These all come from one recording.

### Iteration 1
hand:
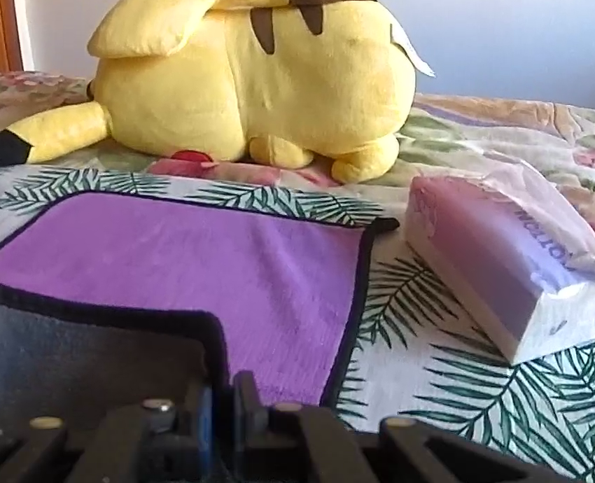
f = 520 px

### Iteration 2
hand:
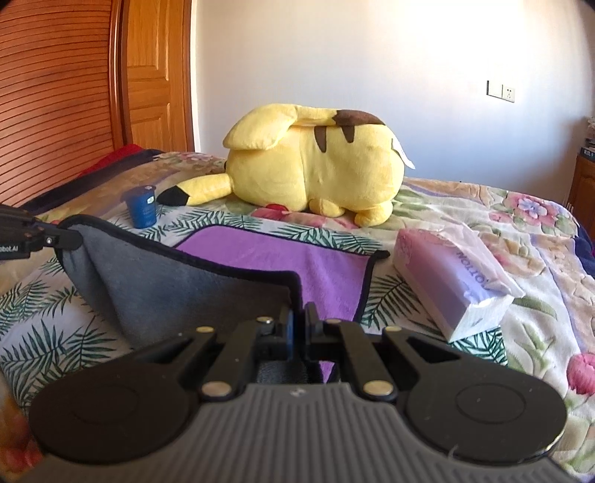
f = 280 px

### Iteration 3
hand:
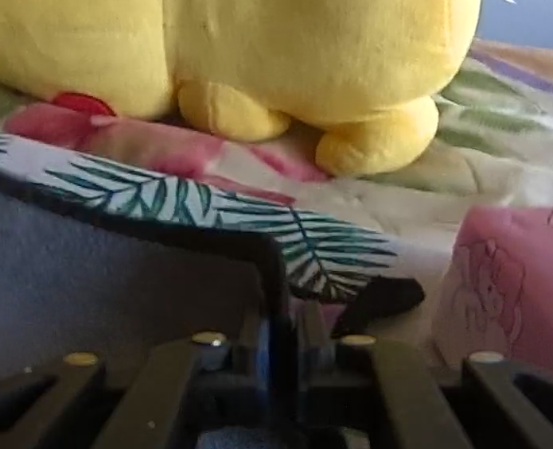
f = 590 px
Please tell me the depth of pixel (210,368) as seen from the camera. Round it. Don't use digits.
Nine centimetres
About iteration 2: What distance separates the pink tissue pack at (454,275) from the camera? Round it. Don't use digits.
Twenty-four centimetres
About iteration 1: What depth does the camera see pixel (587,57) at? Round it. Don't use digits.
One hundred twenty-eight centimetres
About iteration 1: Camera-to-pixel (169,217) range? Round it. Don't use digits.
Forty-one centimetres
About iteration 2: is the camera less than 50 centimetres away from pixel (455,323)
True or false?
True
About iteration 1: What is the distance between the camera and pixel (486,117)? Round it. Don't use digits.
Seventy-two centimetres
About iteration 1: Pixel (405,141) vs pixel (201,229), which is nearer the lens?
Pixel (201,229)
